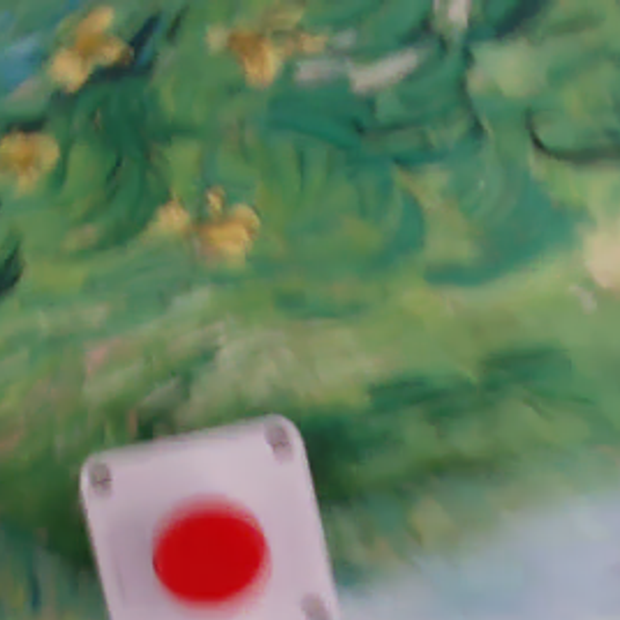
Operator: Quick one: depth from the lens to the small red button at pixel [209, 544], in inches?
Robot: 12 in
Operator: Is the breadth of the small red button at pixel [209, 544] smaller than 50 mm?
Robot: yes
